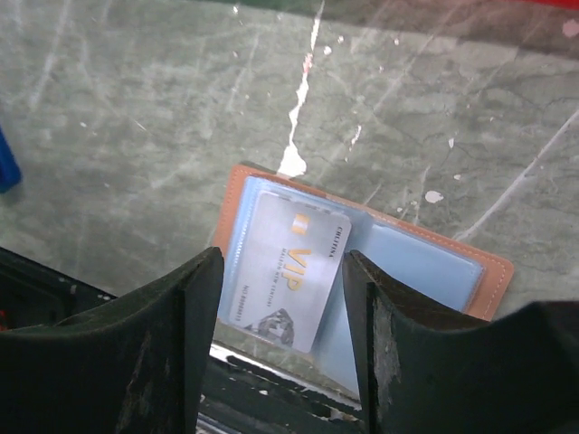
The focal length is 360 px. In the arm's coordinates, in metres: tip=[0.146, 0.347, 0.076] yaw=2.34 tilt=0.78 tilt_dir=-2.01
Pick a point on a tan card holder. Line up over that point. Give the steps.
Tan card holder: pixel (493, 276)
Going straight down, the gripper lands at: (321, 231)
Error right in the picture ≈ 0.089 m
Error up in the picture ≈ -0.021 m
Picture right, in the arm's axes = (cos(yaw), sin(yaw)) = (cos(2.34), sin(2.34)) = (-0.696, 0.718)
Picture up, in the arm's axes = (-sin(yaw), cos(yaw)) = (-0.718, -0.696)
Move = error right × picture right + error up × picture up = 0.089 × (-0.696, 0.718) + (-0.021) × (-0.718, -0.696) = (-0.047, 0.079) m
Goal = tip + move = (0.146, 0.347) + (-0.047, 0.079) = (0.099, 0.426) m
Length of the move = √((-0.047)² + 0.079²) = 0.092 m
Lined up before moving (within 0.02 m)? 0.092 ≥ 0.02, so no
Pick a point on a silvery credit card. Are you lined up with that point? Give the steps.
Silvery credit card: pixel (291, 268)
Going straight down, the gripper lands at: (321, 231)
Error right in the picture ≈ -0.017 m
Error up in the picture ≈ -0.023 m
Picture right, in the arm's axes = (cos(yaw), sin(yaw)) = (cos(2.34), sin(2.34)) = (-0.696, 0.718)
Picture up, in the arm's axes = (-sin(yaw), cos(yaw)) = (-0.718, -0.696)
Move = error right × picture right + error up × picture up = -0.017 × (-0.696, 0.718) + (-0.023) × (-0.718, -0.696) = (0.028, 0.004) m
Goal = tip + move = (0.146, 0.347) + (0.028, 0.004) = (0.174, 0.351) m
Length of the move = √(0.028² + 0.004²) = 0.028 m
Lined up (within 0.02 m)? 0.028 ≥ 0.02, so no
